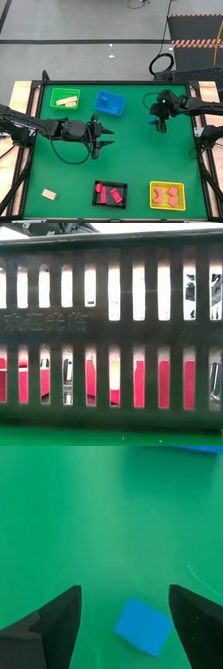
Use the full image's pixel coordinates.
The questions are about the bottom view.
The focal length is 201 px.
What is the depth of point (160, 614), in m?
0.164
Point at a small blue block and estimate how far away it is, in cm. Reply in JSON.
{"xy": [142, 627], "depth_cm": 16.2}
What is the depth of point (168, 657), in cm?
15.6
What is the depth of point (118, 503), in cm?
19.8
